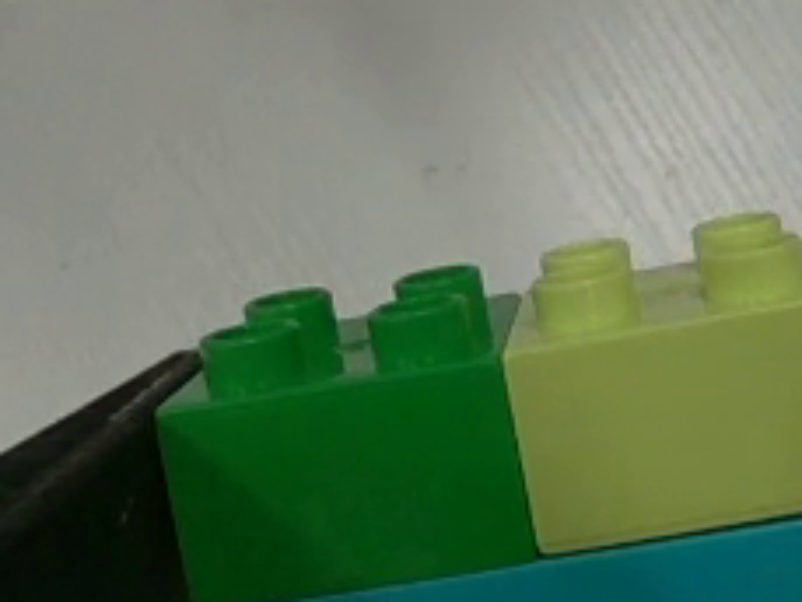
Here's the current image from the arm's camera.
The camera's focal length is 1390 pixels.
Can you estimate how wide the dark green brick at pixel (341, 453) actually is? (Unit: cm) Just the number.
3.1

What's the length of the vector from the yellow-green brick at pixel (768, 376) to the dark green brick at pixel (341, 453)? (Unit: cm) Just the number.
3.8

